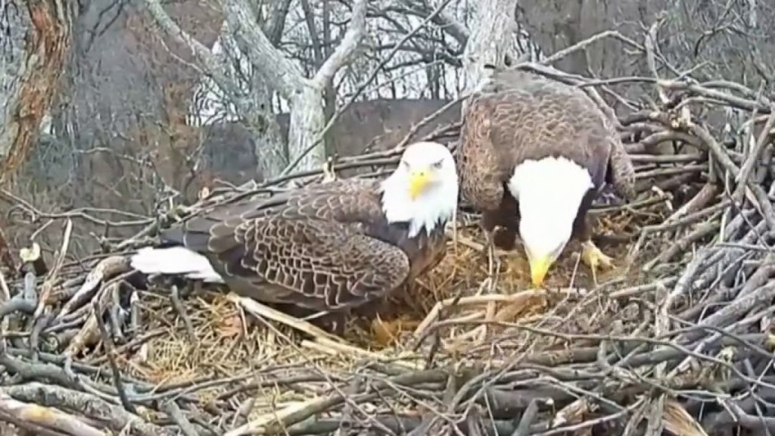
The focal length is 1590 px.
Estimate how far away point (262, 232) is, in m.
3.576
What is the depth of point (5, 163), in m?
3.191
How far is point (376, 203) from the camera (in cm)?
363.6
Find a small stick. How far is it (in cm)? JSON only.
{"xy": [111, 356], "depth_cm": 276.6}
